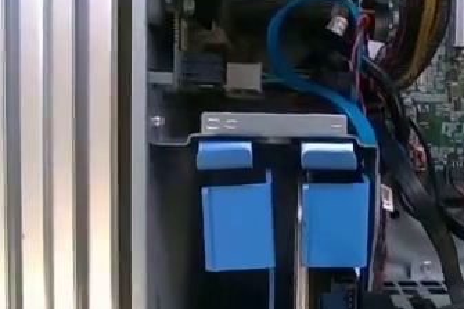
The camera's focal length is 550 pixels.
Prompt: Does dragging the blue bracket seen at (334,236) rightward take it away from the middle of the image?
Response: yes

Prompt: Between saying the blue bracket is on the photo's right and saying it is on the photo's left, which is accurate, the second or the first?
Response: the first

